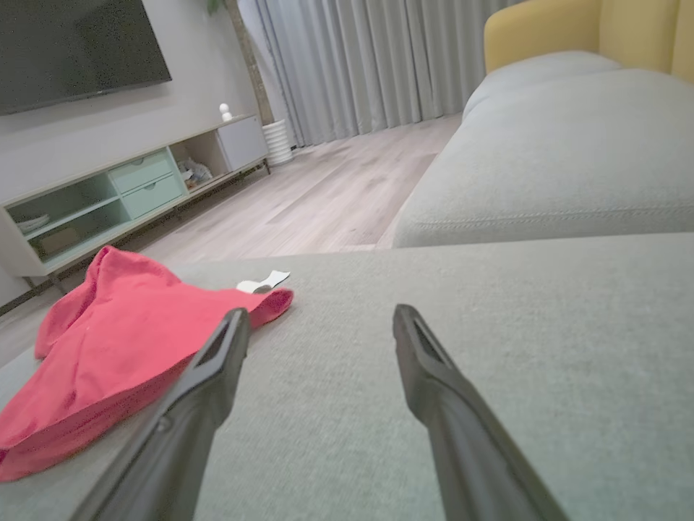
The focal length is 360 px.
Q1. Which is farther away in this picture, the garment at 113,355 or the surface at 593,149? Format: JSON
A1. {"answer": "surface at 593,149"}

Q2. Camera-to-low TV cabinet at 113,203 range, in metres? Format: JSON
A2. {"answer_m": 1.92}

Q3. distance camera the surface at 638,432
Report lengths in metres. Format: JSON
A3. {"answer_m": 0.15}

